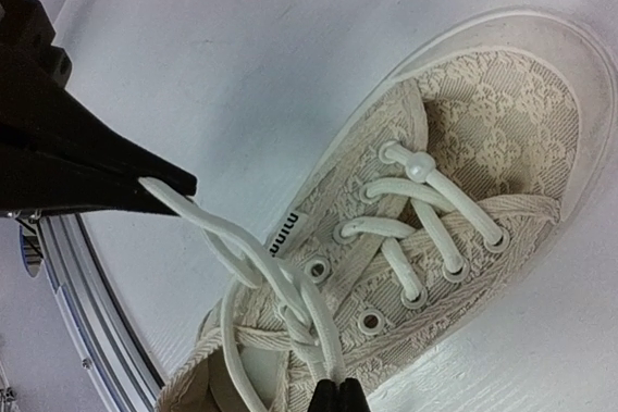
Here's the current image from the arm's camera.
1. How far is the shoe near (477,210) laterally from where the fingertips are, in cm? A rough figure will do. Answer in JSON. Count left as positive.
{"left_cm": -4}
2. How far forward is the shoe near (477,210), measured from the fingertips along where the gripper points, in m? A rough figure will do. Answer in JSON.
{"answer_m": 0.04}
